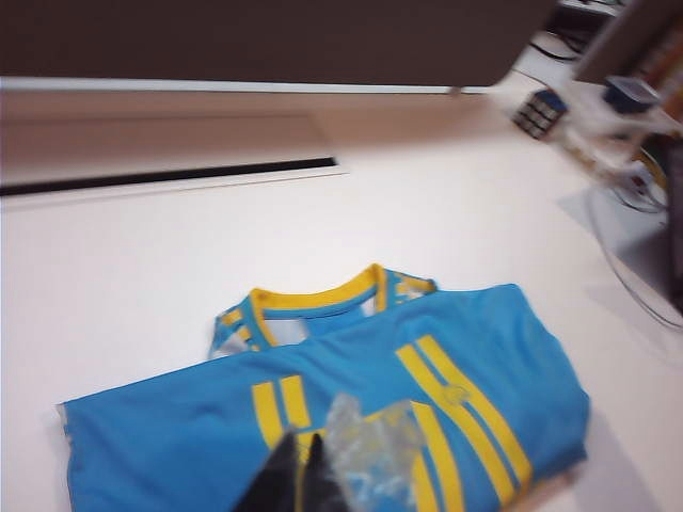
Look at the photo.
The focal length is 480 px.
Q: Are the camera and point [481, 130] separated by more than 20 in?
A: yes
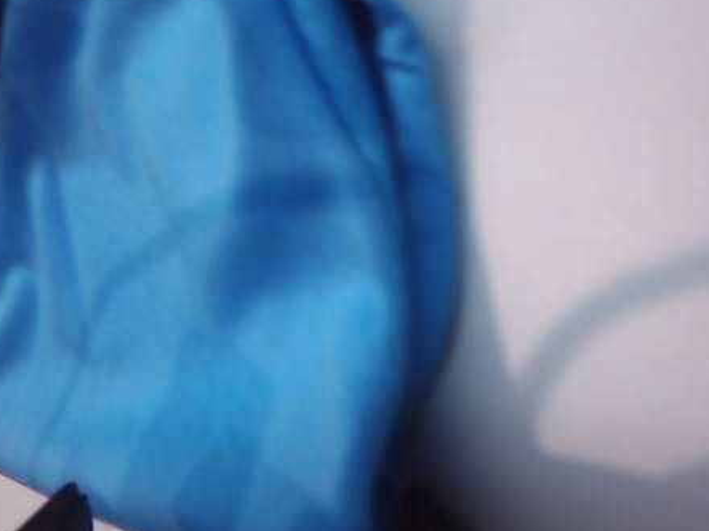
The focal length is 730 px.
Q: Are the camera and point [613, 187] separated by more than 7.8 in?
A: no
